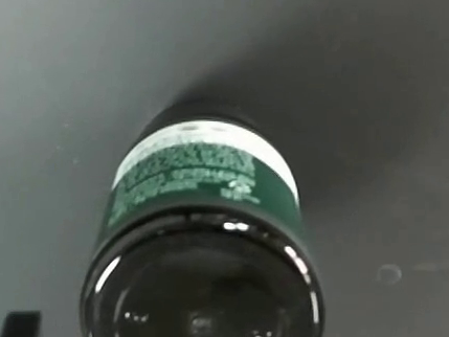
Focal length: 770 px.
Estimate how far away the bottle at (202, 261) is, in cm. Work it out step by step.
Physical span ≈ 5.7 cm
Edge pixels: (100, 232), (322, 296)
Apparent span = √((322 - 100)² + (296 - 232)²) = 231 px
Depth = focal length · physical span / apparent span = 770 · 5.7 / 231 = 19.0 cm
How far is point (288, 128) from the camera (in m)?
0.297
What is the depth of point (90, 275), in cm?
19.2
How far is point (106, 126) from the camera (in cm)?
30.4
